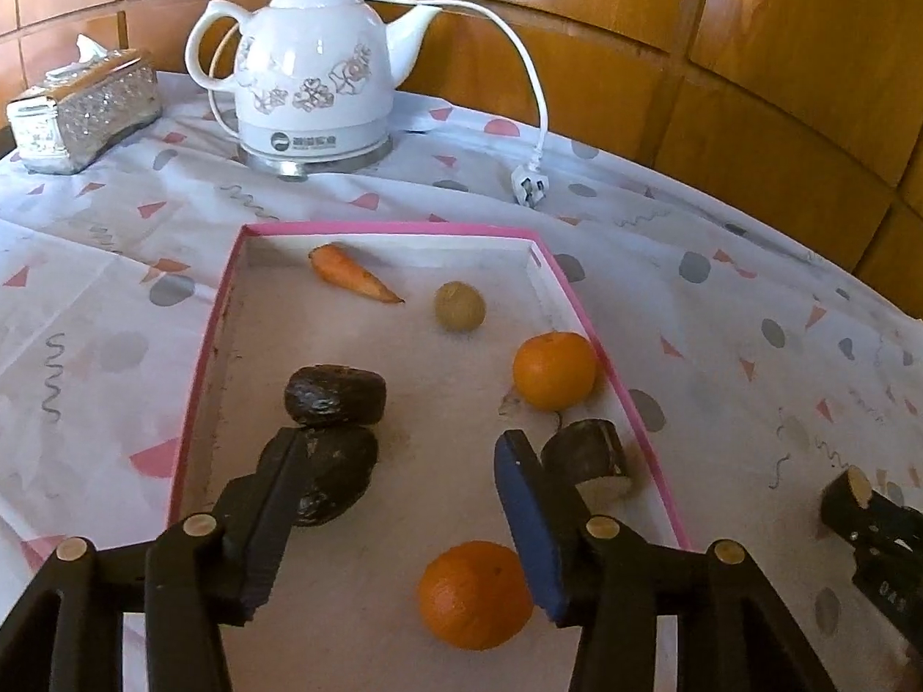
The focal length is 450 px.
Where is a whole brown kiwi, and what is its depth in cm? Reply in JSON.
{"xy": [461, 308], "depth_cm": 24.0}
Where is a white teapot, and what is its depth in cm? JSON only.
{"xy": [319, 64], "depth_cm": 31.2}
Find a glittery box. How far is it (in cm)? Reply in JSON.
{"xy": [66, 120], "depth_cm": 33.8}
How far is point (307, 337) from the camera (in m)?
0.232
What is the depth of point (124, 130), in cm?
42.5
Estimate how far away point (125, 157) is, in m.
0.392
